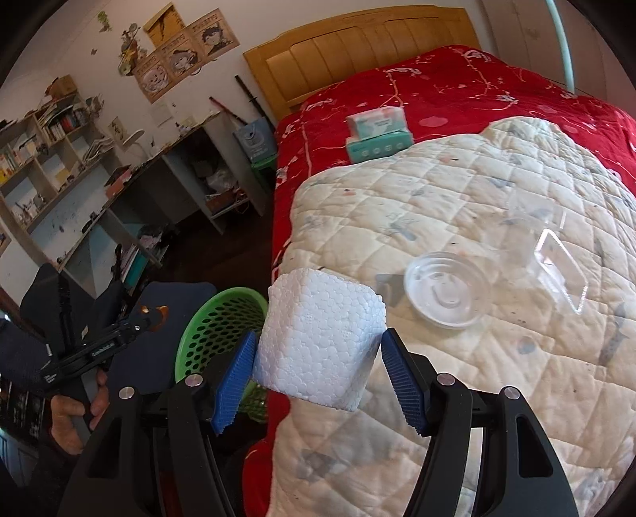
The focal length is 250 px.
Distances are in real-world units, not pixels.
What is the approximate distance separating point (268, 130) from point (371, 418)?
1.757m

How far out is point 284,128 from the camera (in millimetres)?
1260

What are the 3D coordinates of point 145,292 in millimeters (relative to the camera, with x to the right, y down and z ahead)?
(-612, 78, 716)

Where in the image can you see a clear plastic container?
[557,271]

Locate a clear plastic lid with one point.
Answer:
(447,294)

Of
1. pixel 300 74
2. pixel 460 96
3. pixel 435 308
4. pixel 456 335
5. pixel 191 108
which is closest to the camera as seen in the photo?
pixel 456 335

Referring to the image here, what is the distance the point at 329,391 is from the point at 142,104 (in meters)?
2.272

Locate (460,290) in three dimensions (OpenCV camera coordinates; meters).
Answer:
(0.150, 0.021, 0.225)

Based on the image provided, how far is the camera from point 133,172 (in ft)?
4.956

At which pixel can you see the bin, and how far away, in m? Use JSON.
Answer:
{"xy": [223, 326], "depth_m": 0.550}

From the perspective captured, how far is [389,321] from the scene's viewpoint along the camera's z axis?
0.745ft

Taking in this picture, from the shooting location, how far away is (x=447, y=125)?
1.644 feet

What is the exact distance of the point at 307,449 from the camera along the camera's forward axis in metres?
0.181

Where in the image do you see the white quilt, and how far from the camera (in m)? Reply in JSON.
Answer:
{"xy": [497, 191], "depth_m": 0.291}

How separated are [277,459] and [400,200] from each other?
37.9 cm

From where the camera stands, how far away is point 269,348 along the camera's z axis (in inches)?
4.22

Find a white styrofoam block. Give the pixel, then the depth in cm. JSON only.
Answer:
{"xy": [322, 338], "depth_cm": 10.7}

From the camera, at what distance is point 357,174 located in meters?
0.438

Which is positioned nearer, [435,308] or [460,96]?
[435,308]

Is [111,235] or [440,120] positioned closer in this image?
[440,120]

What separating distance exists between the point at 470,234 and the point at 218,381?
31.3 centimetres

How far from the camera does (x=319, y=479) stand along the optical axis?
6.22 inches
